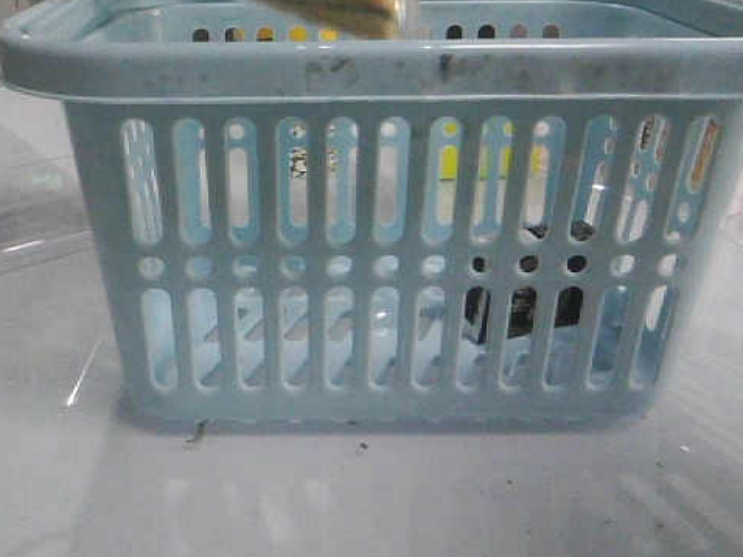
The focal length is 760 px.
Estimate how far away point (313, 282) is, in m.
0.314
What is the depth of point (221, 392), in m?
0.339
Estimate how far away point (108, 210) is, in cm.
30.3
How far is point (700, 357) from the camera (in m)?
0.404
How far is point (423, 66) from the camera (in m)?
0.253
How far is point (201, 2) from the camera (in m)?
0.460
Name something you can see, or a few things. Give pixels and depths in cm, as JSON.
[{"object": "orange corn snack box", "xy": [701, 164], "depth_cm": 29.3}]
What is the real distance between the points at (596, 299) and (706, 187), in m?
0.061
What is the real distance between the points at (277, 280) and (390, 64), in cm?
10.5
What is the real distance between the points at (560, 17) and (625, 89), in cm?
21.9
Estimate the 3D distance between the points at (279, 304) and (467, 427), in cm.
11.3
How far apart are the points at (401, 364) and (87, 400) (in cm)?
16.0
